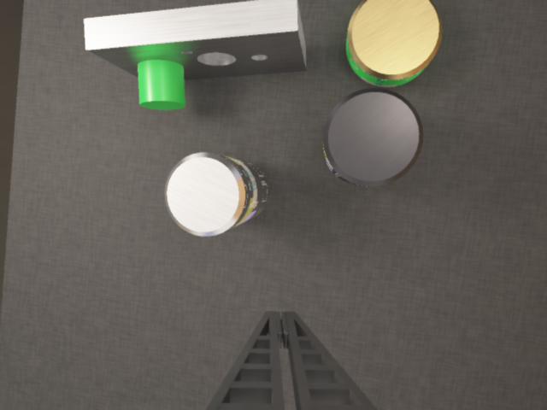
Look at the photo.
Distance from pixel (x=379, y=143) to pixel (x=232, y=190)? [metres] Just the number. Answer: 0.116
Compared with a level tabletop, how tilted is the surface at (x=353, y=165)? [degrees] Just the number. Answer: 0
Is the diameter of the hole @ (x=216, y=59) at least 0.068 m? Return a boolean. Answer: False
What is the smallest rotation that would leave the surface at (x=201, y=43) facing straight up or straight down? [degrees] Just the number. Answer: 88
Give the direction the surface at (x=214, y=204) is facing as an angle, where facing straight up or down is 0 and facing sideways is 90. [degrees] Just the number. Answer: 0
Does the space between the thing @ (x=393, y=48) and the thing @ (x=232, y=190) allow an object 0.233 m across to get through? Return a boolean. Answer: False
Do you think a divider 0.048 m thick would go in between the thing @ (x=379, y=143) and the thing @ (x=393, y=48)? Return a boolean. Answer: False
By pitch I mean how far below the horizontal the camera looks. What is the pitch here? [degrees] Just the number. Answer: 81
